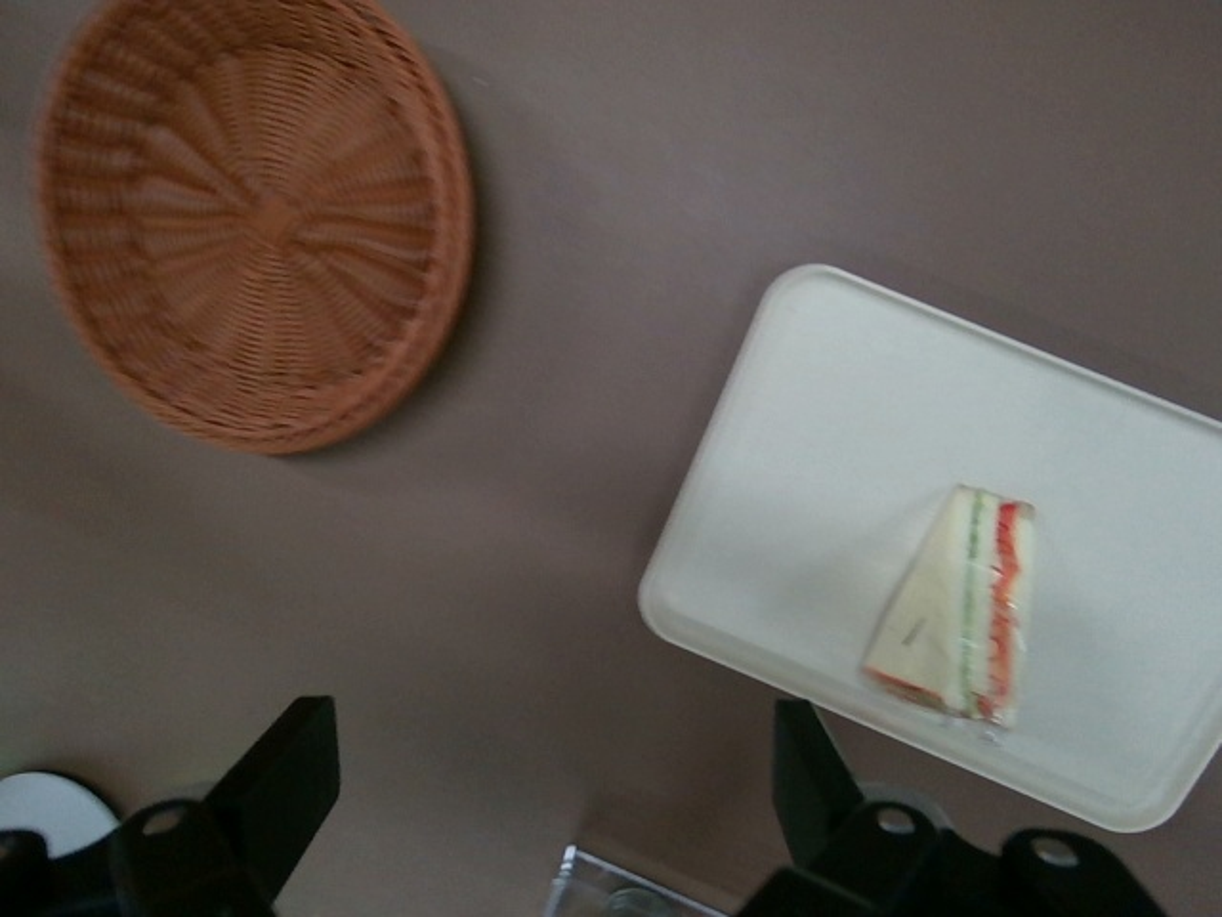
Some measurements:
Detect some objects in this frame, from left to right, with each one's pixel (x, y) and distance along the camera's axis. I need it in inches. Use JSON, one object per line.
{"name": "brown wicker basket", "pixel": [258, 222], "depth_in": 19.3}
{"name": "white plastic tray", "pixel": [850, 407], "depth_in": 18.4}
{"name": "wrapped sandwich", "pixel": [951, 637], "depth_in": 16.5}

